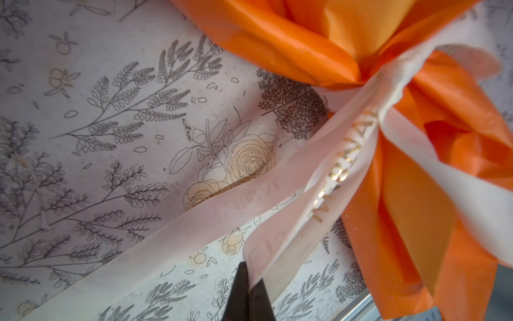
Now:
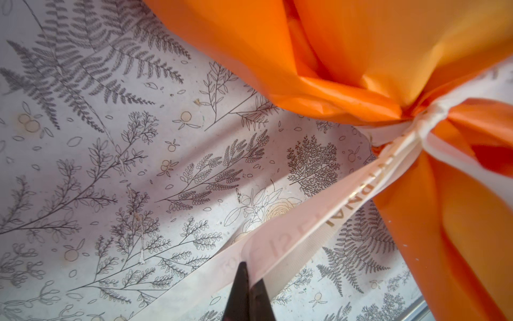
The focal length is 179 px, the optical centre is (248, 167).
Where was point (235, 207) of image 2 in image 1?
[184, 146]
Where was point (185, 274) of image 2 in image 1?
[119, 240]
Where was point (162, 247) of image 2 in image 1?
[75, 206]
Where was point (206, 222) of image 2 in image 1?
[142, 168]
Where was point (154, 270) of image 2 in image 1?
[68, 237]
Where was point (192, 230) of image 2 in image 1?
[120, 180]
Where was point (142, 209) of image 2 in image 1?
[29, 149]
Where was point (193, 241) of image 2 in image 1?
[124, 195]
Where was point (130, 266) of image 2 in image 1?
[28, 235]
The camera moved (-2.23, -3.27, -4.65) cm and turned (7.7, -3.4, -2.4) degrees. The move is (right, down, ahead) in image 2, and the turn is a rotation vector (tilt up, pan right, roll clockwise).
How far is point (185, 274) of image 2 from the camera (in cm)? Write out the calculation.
Same point in image 1: (119, 240)
Lens distortion: small, but non-square pixels can throw off triangulation
Depth by eye: about 16.0 cm
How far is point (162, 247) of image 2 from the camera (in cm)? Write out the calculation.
Same point in image 1: (75, 206)
Lens distortion: small, but non-square pixels can throw off triangulation
Depth by eye: about 15.4 cm
